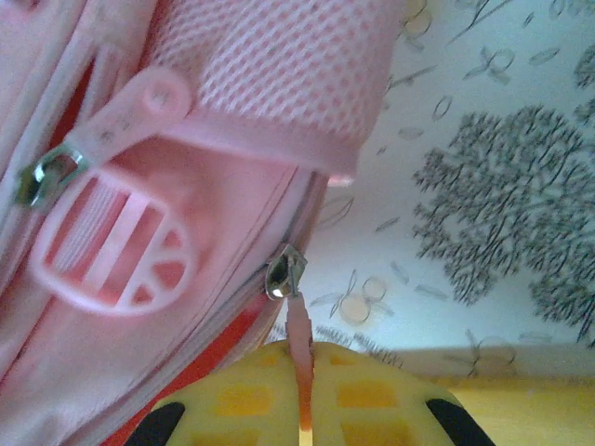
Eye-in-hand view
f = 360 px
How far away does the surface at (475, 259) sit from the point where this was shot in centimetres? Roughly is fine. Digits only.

11

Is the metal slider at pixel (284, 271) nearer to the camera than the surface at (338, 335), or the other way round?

metal slider at pixel (284, 271)

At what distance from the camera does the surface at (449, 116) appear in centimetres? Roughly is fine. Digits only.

11

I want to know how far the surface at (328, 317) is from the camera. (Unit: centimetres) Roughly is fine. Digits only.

14

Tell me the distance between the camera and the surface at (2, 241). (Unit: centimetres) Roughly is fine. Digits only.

7

